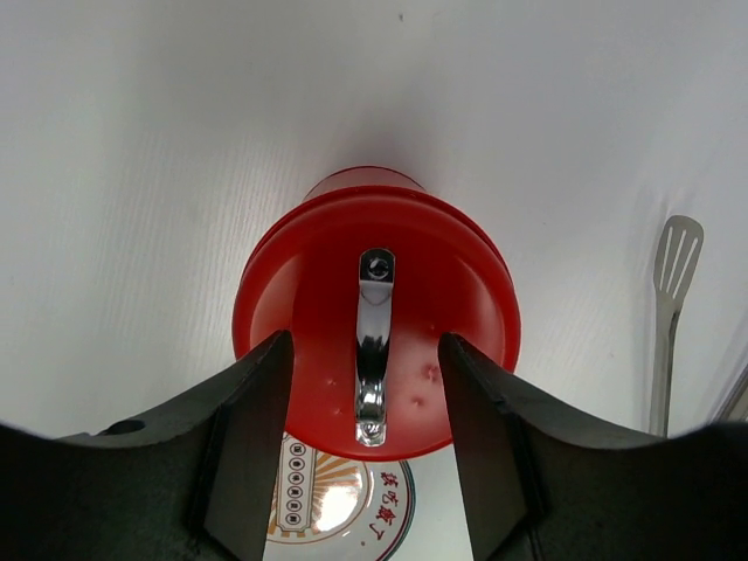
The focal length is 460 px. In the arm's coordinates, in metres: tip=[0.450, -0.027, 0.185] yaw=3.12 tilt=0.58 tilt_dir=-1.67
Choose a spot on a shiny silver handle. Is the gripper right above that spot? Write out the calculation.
Shiny silver handle: pixel (378, 262)
Going straight down, the gripper lands at: (369, 342)
Offset right in the image ≈ 0.002 m
Offset up in the image ≈ 0.025 m
Image right, in the arm's axes = (cos(yaw), sin(yaw)) = (cos(3.12), sin(3.12)) = (-1.000, 0.022)
Image up, in the arm's axes = (-sin(yaw), cos(yaw)) = (-0.022, -1.000)
Move = offset right · image right + offset up · image up = 0.002 · (-1.000, 0.022) + 0.025 · (-0.022, -1.000) = (-0.003, -0.025) m
Goal = tip + move = (0.450, -0.027) + (-0.003, -0.025) = (0.447, -0.052) m
Length of the move = √((-0.003)² + (-0.025)²) = 0.025 m
Lined up (within 0.02 m)? 0.025 ≥ 0.02, so no
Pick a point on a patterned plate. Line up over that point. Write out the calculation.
Patterned plate: pixel (346, 508)
Going straight down, the gripper lands at: (369, 342)
Offset right in the image ≈ -0.009 m
Offset up in the image ≈ -0.226 m
Image right, in the arm's axes = (cos(yaw), sin(yaw)) = (cos(3.12), sin(3.12)) = (-1.000, 0.022)
Image up, in the arm's axes = (-sin(yaw), cos(yaw)) = (-0.022, -1.000)
Move = offset right · image right + offset up · image up = -0.009 · (-1.000, 0.022) + (-0.226) · (-0.022, -1.000) = (0.014, 0.226) m
Goal = tip + move = (0.450, -0.027) + (0.014, 0.226) = (0.464, 0.199) m
Length of the move = √(0.014² + 0.226²) = 0.226 m
Lined up already (within 0.02 m)? 0.226 ≥ 0.02, so no
